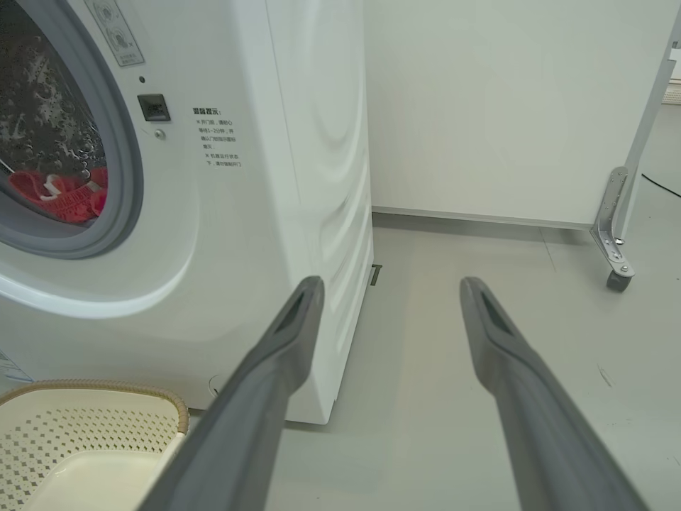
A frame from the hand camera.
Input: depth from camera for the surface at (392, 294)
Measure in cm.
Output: Approximately 80.0 cm.
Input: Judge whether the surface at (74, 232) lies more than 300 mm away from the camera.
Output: Yes
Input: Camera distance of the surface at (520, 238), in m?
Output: I'd estimate 0.963 m.
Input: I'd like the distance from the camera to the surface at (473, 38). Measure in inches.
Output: About 27.7 in.
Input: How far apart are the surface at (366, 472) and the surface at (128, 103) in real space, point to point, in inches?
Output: Just about 19.9 in.
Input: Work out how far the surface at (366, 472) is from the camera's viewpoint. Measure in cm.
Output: It's 46.8 cm away.
